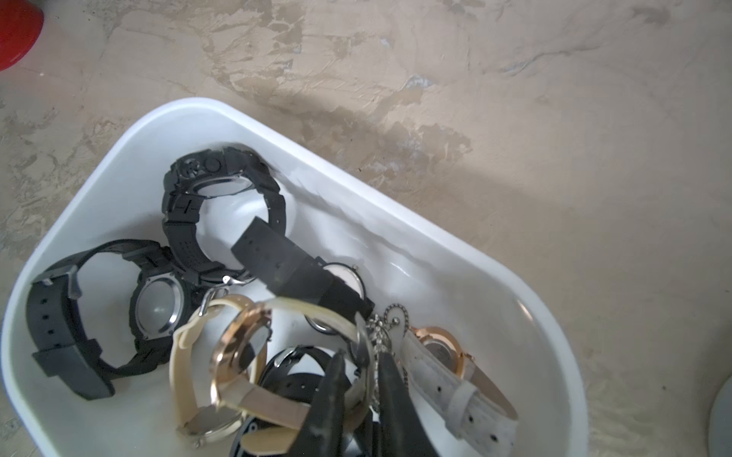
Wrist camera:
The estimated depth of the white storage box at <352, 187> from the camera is 0.117 metres.
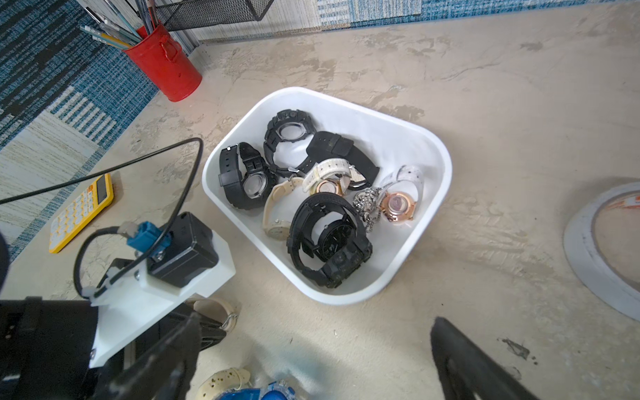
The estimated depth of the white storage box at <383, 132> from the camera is 0.242 metres.
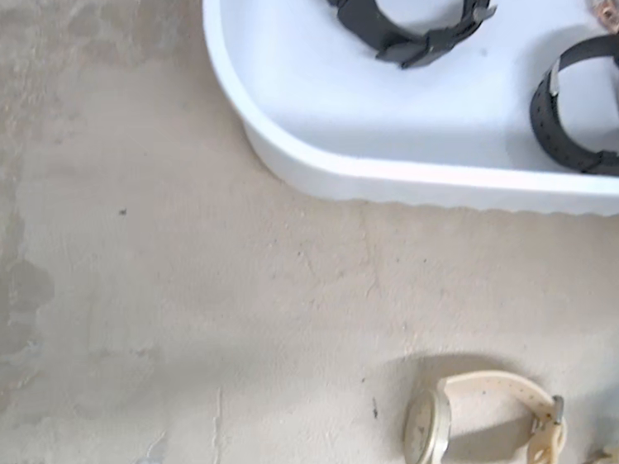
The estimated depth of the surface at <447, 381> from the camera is 0.211 metres.
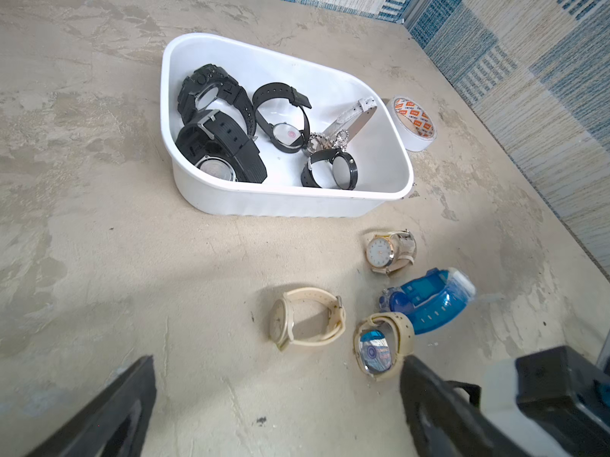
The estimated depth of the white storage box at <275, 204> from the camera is 0.209 metres.
